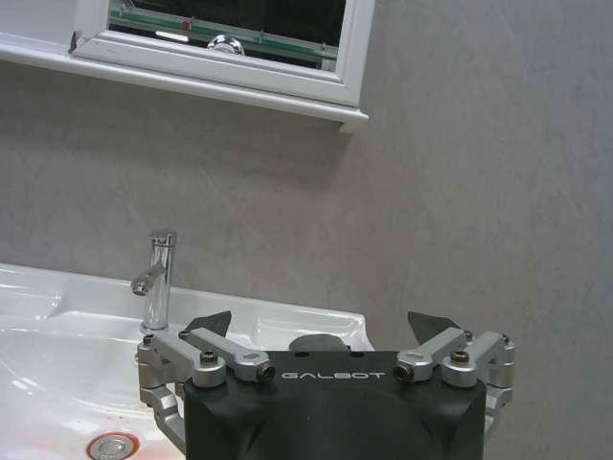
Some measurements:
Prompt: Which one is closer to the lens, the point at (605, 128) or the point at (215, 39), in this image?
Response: the point at (215, 39)

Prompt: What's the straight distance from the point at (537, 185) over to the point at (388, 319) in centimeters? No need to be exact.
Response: ~43 cm

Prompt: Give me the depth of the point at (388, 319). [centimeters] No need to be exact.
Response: ~79 cm

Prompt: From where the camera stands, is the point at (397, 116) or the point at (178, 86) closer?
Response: the point at (178, 86)

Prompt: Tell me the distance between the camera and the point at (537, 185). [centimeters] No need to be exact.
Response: ~79 cm

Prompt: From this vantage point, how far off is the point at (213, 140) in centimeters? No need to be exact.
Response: ~74 cm

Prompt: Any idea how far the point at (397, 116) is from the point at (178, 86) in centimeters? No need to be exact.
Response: ~42 cm

